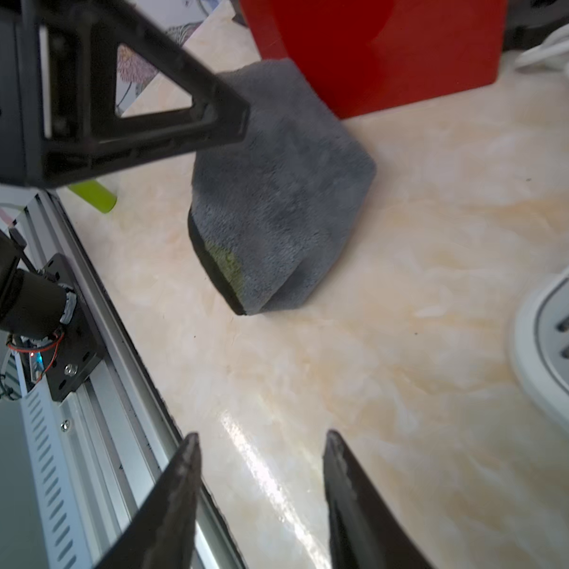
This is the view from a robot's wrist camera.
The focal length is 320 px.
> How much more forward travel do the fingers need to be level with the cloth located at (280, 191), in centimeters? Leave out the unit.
13.8
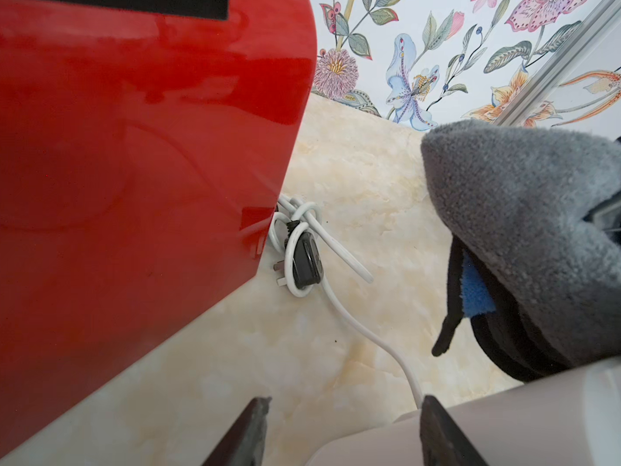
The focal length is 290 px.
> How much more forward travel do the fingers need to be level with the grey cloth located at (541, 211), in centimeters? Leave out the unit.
2.6
